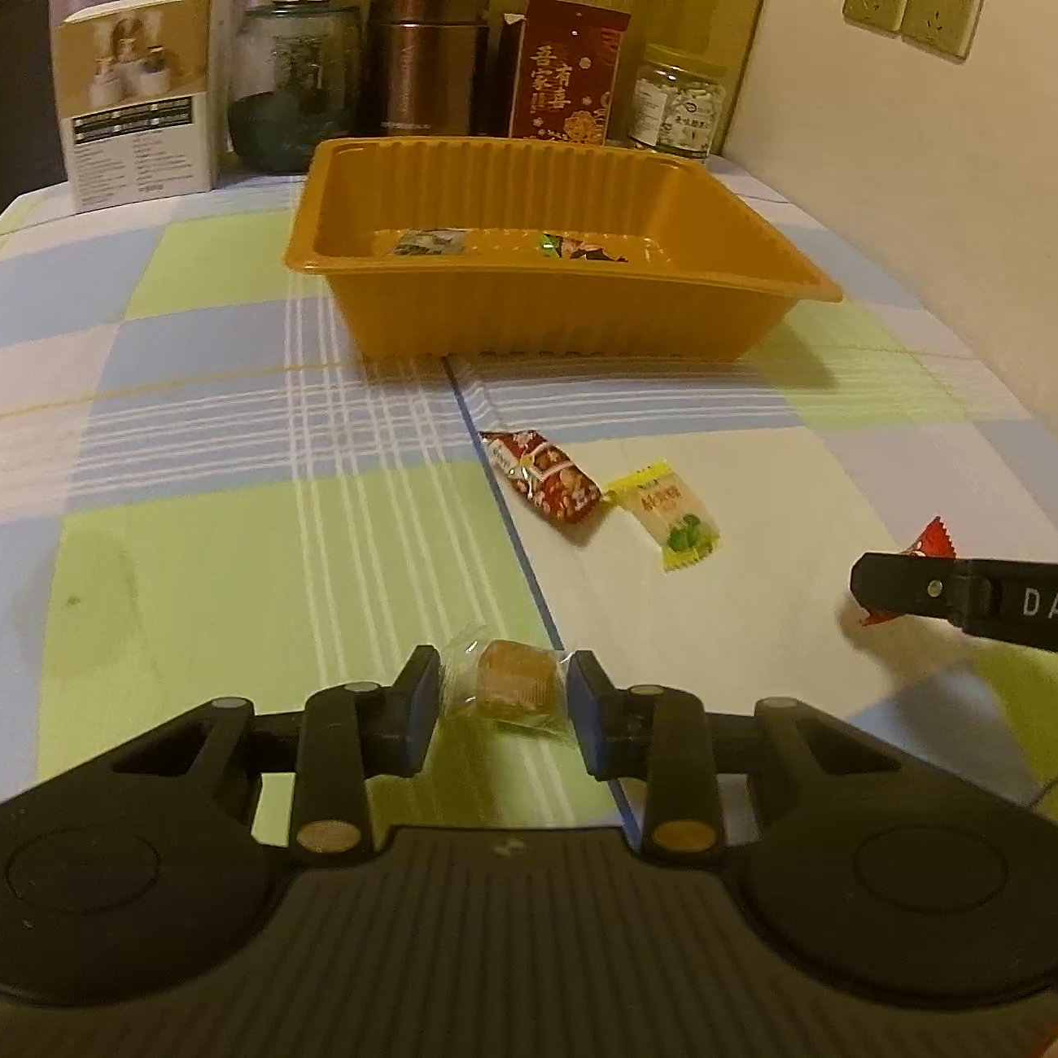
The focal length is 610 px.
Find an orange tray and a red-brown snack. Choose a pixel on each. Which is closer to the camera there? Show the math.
Orange tray: pixel (710, 277), depth ≈ 24.8 cm
Red-brown snack: pixel (539, 472), depth ≈ 22.0 cm
Compare the depths: 22.0 < 24.8
Closer to the camera: red-brown snack
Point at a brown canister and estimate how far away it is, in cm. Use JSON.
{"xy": [426, 56], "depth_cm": 41.6}
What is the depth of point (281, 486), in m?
0.22
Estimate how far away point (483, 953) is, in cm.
4.4
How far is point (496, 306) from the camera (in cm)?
25.8
